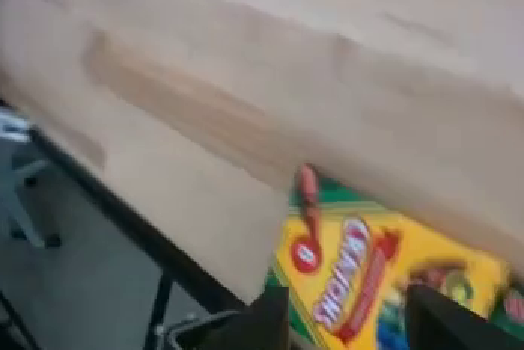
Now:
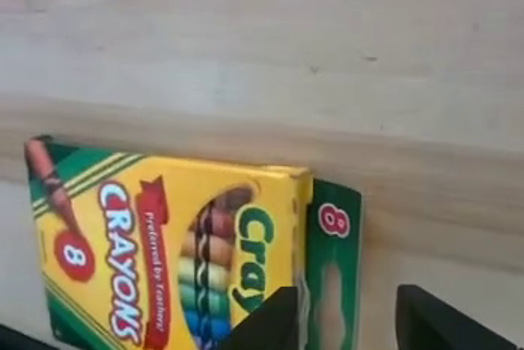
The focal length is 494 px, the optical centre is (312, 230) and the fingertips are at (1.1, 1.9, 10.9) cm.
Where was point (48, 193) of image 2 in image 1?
[304, 205]
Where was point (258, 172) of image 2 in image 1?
[475, 254]
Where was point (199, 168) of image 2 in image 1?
[432, 235]
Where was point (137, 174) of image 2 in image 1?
[381, 220]
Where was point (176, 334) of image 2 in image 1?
[365, 335]
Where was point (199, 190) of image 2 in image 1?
[426, 250]
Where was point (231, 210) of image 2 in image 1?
[444, 271]
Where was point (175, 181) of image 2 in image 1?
[410, 237]
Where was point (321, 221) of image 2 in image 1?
[507, 303]
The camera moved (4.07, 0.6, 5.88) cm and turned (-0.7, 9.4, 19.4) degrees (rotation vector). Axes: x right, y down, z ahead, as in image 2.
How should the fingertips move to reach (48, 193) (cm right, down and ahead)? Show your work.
Match in image 1: (304, 205)
Lens distortion: small
With the camera's turn undone = (304, 205) rotated by (0.7, -9.4, -19.4) degrees = (214, 216)
Disparity in x = 214 − 48 = 166 px
Pixels from centre = 214 − 312 = -98 px
Depth = (focal length × move right − pixels from centre × move ahead) / disparity = (494 × 4.07 − (-98) × 5.88) / 166 = (2010.58 − (-576.24)) / 166 = 2586.82 / 166 = 15.6 cm
Right of the camera = (x − centre x) × depth / focal length = (48 − 312) × 15.6 / 494 = -8.3 cm
Down from the camera = (y − centre y) × depth / focal length = (193 − 230) × 15.6 / 494 = -1.2 cm
From the fingertips = (right, down, depth) − fingertips = (-8.3, -1.2, 15.6) − (1.1, 1.9, 10.9) = (-9.4, -3.1, 4.7) cm
Between the fingers? no
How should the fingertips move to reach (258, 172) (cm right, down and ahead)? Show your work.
Match in image 1: (475, 254)
Lens distortion: small
With the camera's turn undone = (475, 254) rotated by (0.7, -9.4, -19.4) degrees = (388, 207)
Disparity in x = 388 − 258 = 130 px
Pixels from centre = 388 − 312 = 76 px
Depth = (focal length × move right − pixels from centre × move ahead) / disparity = (494 × 4.07 − 76 × 5.88) / 130 = (2010.58 − 446.88) / 130 = 1563.7 / 130 = 12.0 cm
Right of the camera = (x − centre x) × depth / focal length = (258 − 312) × 12.0 / 494 = -1.3 cm
Down from the camera = (y − centre y) × depth / focal length = (172 − 230) × 12.0 / 494 = -1.4 cm
From the fingertips = (right, down, depth) − fingertips = (-1.3, -1.4, 12.0) − (1.1, 1.9, 10.9) = (-2.4, -3.3, 1.1) cm
Between the fingers? no
